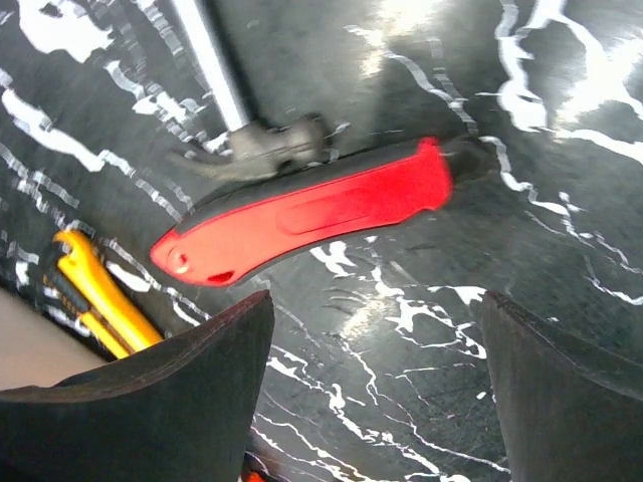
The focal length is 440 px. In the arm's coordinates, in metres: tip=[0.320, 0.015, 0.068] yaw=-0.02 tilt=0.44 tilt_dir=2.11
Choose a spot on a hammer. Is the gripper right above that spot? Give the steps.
Hammer: pixel (256, 149)
Spot straight below the gripper: (392, 226)
Error right in the picture ~ -0.054 m
Error up in the picture ~ 0.037 m
Picture right, in the arm's axes = (cos(yaw), sin(yaw)) = (cos(-0.02), sin(-0.02)) = (1.000, -0.020)
Picture up, in the arm's axes = (-sin(yaw), cos(yaw)) = (0.020, 1.000)
Move = error right * picture right + error up * picture up = -0.054 * (1.000, -0.020) + 0.037 * (0.020, 1.000) = (-0.053, 0.038) m
New position = tip + move = (0.320, 0.015) + (-0.053, 0.038) = (0.267, 0.053) m
Distance to move = sqrt((-0.053)**2 + 0.038**2) = 0.065 m
Lined up (within 0.02 m)? 0.065 >= 0.02, so no
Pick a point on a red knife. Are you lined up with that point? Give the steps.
Red knife: pixel (307, 216)
Spot straight below the gripper: (392, 226)
Error right in the picture ~ -0.031 m
Error up in the picture ~ 0.011 m
Picture right, in the arm's axes = (cos(yaw), sin(yaw)) = (cos(-0.02), sin(-0.02)) = (1.000, -0.020)
Picture up, in the arm's axes = (-sin(yaw), cos(yaw)) = (0.020, 1.000)
Move = error right * picture right + error up * picture up = -0.031 * (1.000, -0.020) + 0.011 * (0.020, 1.000) = (-0.031, 0.012) m
New position = tip + move = (0.320, 0.015) + (-0.031, 0.012) = (0.289, 0.027) m
Distance to move = sqrt((-0.031)**2 + 0.012**2) = 0.033 m
Lined up (within 0.02 m)? 0.033 >= 0.02, so no
